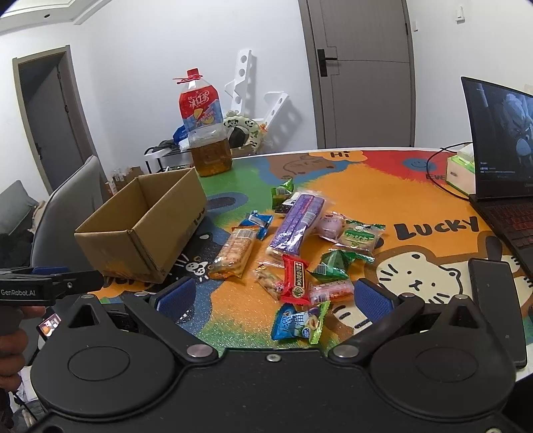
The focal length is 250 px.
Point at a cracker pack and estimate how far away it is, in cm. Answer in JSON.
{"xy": [235, 251], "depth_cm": 33.5}
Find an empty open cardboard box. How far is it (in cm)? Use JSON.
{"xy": [147, 226], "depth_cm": 29.7}
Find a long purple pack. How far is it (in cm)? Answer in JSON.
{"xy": [298, 223], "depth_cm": 33.4}
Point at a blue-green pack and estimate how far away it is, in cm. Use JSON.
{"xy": [296, 321], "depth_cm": 23.1}
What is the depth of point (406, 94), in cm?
162.7
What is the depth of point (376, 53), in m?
1.491
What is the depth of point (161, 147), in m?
2.117
